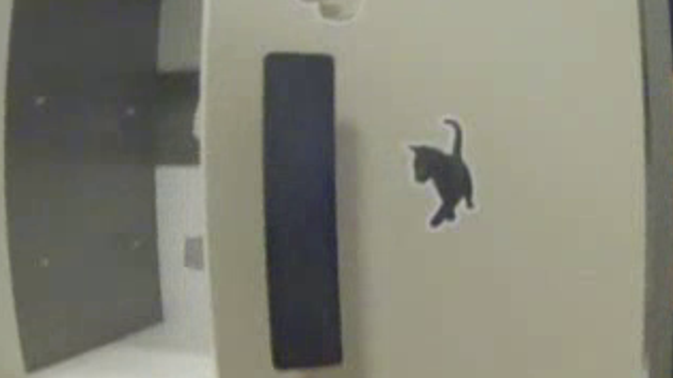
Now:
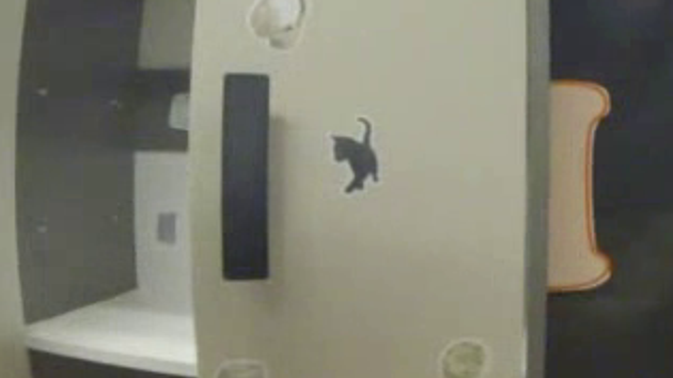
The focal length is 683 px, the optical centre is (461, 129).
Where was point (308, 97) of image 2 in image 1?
[372, 91]
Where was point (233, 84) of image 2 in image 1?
[278, 67]
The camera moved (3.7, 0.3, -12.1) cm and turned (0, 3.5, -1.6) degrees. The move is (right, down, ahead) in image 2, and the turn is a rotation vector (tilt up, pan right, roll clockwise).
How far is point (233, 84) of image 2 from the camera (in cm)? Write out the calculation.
Match in image 1: (278, 67)
Lens distortion: too large to triangulate
Depth ≈ 43.3 cm
